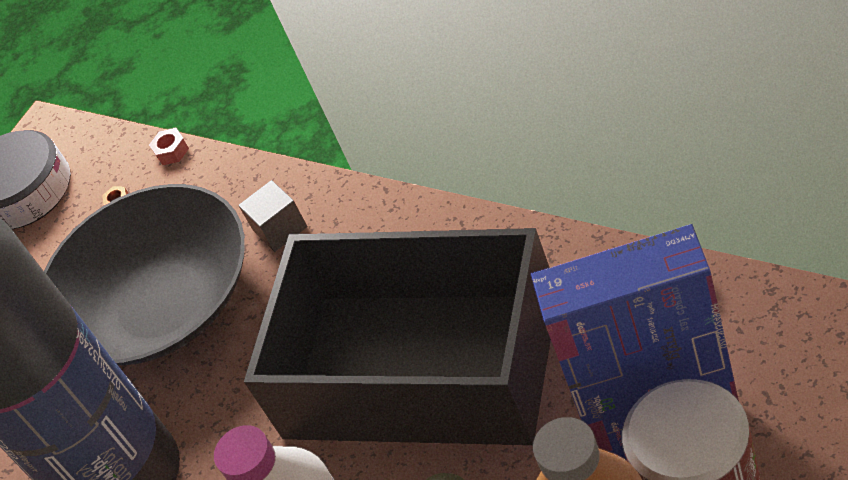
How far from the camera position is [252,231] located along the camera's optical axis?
3.657ft

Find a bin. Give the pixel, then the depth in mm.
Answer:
[404, 331], 1009 mm

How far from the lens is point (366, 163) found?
1.745m

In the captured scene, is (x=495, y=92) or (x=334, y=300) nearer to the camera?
(x=334, y=300)

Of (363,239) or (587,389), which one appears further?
(363,239)

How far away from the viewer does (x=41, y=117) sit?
1.273 metres

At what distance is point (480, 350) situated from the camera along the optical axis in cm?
98.1

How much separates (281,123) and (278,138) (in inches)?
1.37

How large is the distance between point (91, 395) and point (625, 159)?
747 millimetres

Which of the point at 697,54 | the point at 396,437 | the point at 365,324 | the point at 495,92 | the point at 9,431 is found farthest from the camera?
the point at 495,92

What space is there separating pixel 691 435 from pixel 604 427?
94 mm

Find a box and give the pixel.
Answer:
[633,326]

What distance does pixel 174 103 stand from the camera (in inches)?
102.93

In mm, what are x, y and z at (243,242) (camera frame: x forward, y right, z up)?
(1051, -130, -2)

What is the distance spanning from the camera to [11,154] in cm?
119.7

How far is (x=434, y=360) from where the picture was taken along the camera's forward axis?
98.6 centimetres

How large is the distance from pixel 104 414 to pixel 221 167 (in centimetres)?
31.1

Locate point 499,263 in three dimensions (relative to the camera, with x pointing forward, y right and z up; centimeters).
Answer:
(97.3, 5.0, -1.6)

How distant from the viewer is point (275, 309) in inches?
38.05
